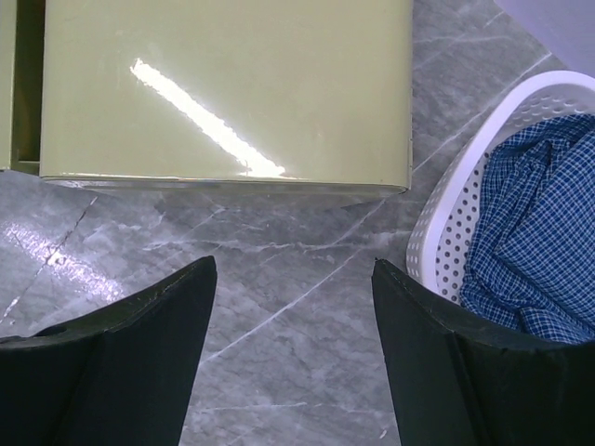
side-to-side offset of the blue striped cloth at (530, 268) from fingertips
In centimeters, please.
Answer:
right 20.6cm
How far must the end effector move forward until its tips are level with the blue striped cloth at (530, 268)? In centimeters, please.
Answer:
around 9.5cm
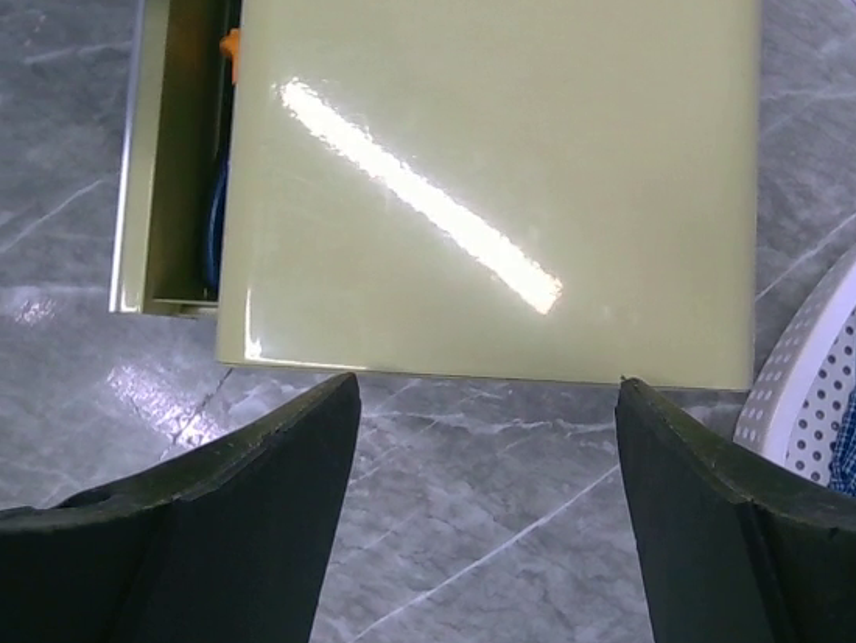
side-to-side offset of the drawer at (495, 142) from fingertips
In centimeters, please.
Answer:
right 0.2cm
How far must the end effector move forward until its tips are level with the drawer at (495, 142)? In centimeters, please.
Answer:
around 5.8cm
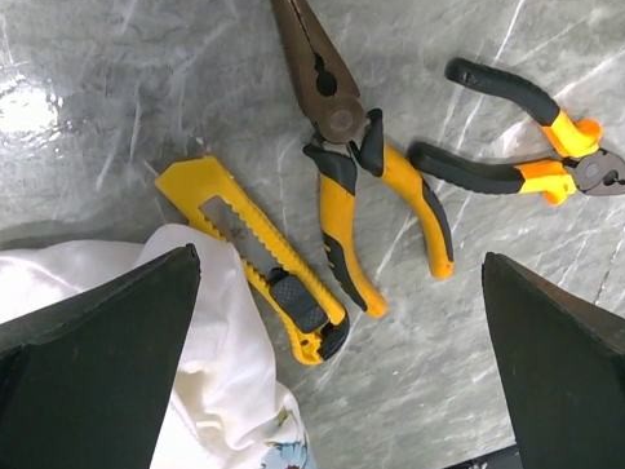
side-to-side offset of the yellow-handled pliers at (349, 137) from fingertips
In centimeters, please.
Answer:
right 0.1cm
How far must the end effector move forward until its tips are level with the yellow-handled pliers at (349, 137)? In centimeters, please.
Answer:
around 6.1cm
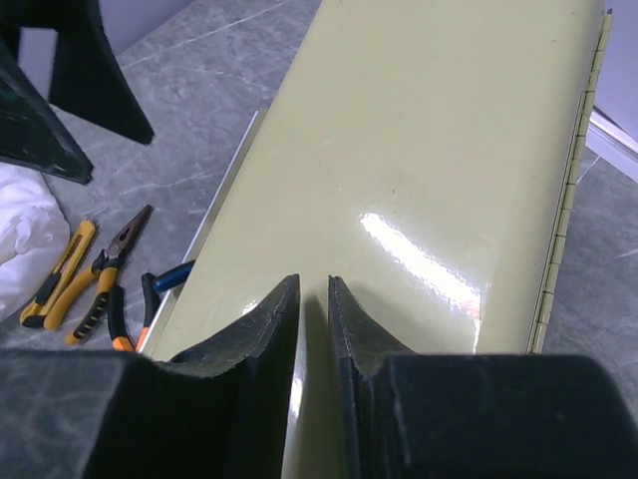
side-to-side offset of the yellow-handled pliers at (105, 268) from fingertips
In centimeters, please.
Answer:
left 23.0cm
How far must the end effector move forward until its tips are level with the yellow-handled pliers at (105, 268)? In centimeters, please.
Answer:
around 15.5cm
